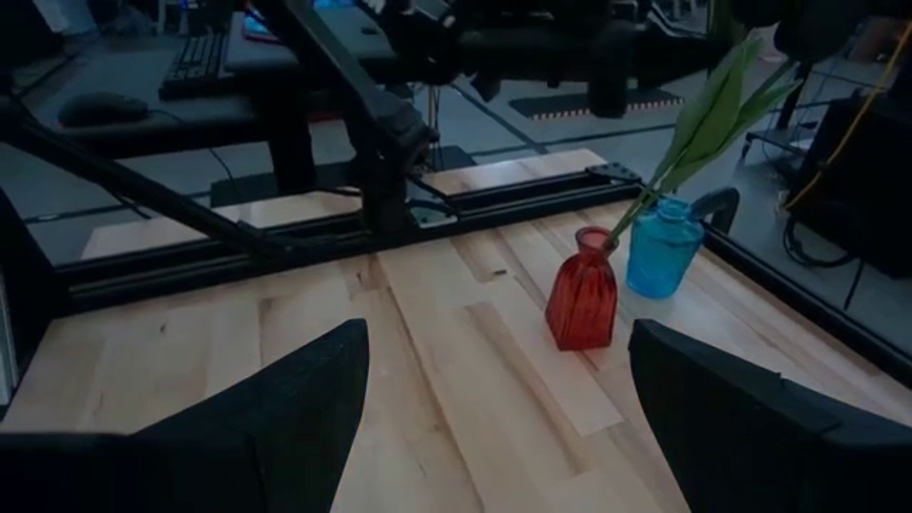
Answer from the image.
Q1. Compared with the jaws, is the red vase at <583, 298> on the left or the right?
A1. right

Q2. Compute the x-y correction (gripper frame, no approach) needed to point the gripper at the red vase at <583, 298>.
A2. 98 mm to the right, then 121 mm down

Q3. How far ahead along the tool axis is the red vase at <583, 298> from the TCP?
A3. 276 mm

